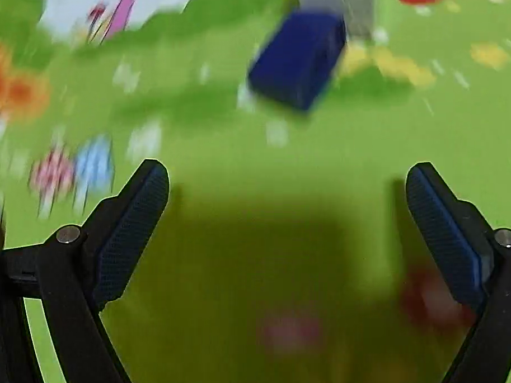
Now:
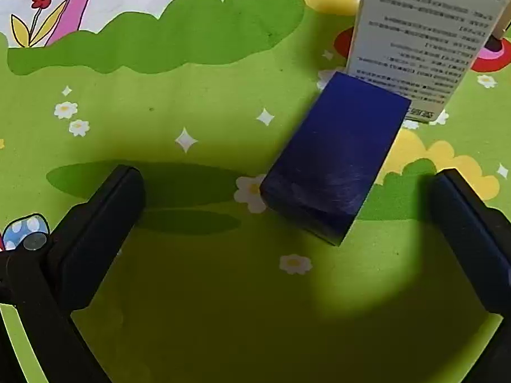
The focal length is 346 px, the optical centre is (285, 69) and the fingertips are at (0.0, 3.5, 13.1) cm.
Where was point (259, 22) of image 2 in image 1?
[252, 0]
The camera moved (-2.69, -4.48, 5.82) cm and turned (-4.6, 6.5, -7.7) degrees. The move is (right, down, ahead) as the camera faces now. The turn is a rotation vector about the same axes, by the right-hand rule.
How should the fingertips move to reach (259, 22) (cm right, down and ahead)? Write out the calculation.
Match in image 1: (252, 0)
Lens distortion: small
Corrected for the turn = (252, 0) rotated by (4.6, -6.5, 7.7) degrees = (223, -37)
Shift in y = -37 - 22 = -59 px
Pixels from centre = -37 - 69 = -106 px
Depth = (focal length * move down - pixels from centre * move ahead) / shift = (346 * (-4.48) - (-106) * 5.82) / (-59) = (-1550.08 - (-616.92)) / (-59) = -933.16 / (-59) = 15.8 cm
Right of the camera = (x - centre x) * depth / focal length = (259 - 285) * 15.8 / 346 = -1.2 cm
Down from the camera = (y - centre y) * depth / focal length = (22 - 69) * 15.8 / 346 = -2.1 cm
From the fingertips = (right, down, depth) - fingertips = (-1.2, -2.1, 15.8) - (0.0, 3.5, 13.1) = (-1.2, -5.6, 2.7) cm
Between the fingers? no
